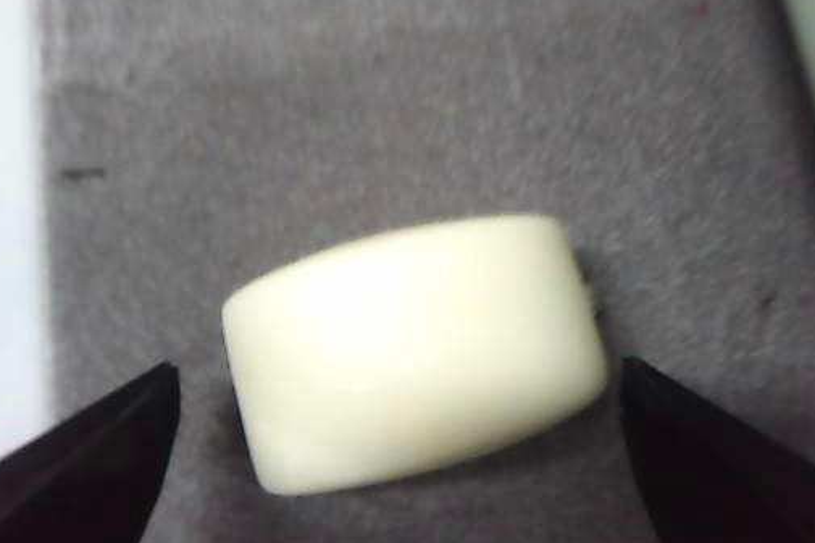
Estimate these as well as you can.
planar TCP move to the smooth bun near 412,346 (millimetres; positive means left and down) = -1, -16
